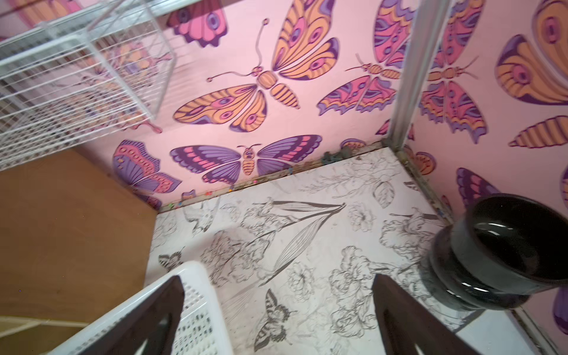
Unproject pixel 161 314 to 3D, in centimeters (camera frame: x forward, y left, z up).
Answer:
(7.9, 4.7, -5.2)

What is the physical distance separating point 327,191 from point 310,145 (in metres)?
0.125

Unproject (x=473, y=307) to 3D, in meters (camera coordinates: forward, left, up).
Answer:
(0.294, -0.288, -0.183)

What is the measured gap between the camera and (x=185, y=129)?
44.5cm

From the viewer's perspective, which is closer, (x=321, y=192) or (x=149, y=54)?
(x=149, y=54)

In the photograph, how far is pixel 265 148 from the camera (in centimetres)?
52.0

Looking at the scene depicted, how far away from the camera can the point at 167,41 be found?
0.298 meters

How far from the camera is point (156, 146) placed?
1.522 feet

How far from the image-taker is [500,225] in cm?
25.0

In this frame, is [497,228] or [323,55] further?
[323,55]

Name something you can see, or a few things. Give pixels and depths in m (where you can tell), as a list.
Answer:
- empty white perforated basket [203,306]
- black pot [503,252]: 0.250 m

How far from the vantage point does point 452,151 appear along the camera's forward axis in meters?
0.393

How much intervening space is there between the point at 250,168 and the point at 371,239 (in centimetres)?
33.9

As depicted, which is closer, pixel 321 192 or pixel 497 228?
pixel 497 228

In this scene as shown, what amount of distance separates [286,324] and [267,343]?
0.043 metres

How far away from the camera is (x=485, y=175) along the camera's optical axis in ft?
1.114

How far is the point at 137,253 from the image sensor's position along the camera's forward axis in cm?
46.8

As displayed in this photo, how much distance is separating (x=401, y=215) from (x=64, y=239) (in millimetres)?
622
